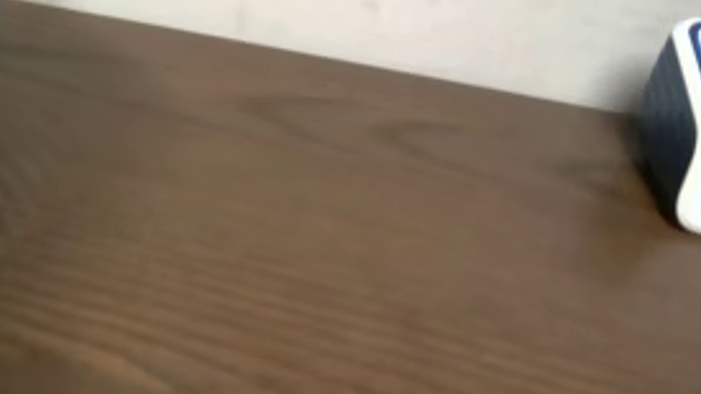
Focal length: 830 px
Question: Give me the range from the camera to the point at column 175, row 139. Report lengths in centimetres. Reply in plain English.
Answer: In this image, the depth of the point at column 175, row 139 is roughly 47 cm.

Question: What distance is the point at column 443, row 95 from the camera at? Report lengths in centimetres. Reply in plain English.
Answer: From the lens, the point at column 443, row 95 is about 60 cm away.

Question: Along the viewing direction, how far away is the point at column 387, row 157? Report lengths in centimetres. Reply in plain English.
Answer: The camera is separated from the point at column 387, row 157 by 51 cm.

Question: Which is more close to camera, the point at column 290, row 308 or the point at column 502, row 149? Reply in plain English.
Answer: Out of the point at column 290, row 308 and the point at column 502, row 149, closest to the camera is the point at column 290, row 308.

